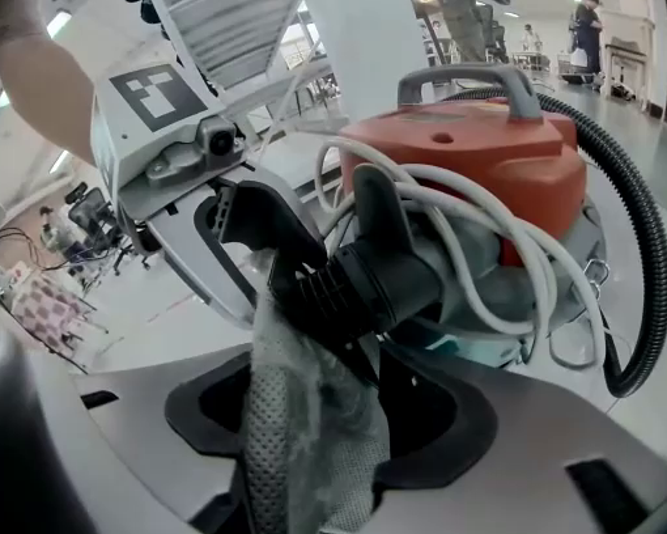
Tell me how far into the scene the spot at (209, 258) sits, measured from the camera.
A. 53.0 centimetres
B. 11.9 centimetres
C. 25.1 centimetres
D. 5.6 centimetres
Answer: B
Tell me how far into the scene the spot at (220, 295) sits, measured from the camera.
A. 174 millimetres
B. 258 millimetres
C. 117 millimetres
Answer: C
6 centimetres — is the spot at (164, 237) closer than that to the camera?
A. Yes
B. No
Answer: B
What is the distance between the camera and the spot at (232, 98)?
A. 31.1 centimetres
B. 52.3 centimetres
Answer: B
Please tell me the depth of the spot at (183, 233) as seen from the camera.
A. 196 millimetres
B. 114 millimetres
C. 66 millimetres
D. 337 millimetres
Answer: B
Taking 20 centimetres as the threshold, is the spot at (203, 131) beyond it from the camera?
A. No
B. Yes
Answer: A
